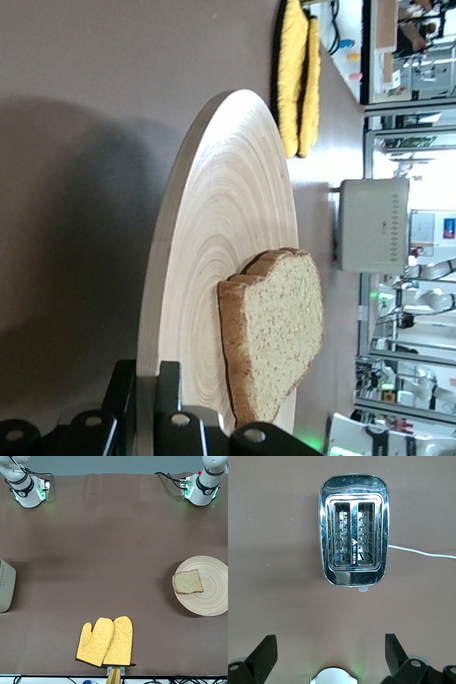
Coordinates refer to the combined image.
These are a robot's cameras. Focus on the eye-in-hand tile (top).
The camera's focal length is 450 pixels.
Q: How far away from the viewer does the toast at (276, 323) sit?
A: approx. 33.5 cm
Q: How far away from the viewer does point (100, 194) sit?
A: approx. 27.5 cm
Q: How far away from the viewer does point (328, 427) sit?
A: approx. 124.4 cm
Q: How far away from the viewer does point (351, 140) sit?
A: approx. 150.9 cm
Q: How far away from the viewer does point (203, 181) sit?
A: approx. 24.5 cm
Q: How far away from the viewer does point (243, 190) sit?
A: approx. 31.0 cm
